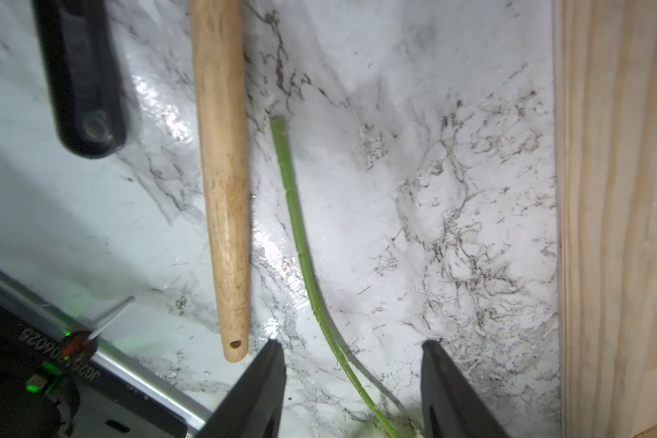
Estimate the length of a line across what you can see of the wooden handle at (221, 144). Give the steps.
Actual span ~ 1.7 cm
Edges: (200, 146), (247, 143)
Apparent span = sqrt((247 - 200)**2 + (146 - 143)**2) = 47 px
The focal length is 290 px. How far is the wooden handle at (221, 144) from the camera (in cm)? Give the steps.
Depth = focal length * actual span / apparent span = 290 * 1.7 / 47 = 10.5 cm
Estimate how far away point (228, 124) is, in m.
0.107
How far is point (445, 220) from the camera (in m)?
0.166
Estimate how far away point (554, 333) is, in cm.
24.0
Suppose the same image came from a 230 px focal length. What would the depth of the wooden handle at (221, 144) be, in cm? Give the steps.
Depth = focal length * actual span / apparent span = 230 * 1.7 / 47 = 8.3 cm
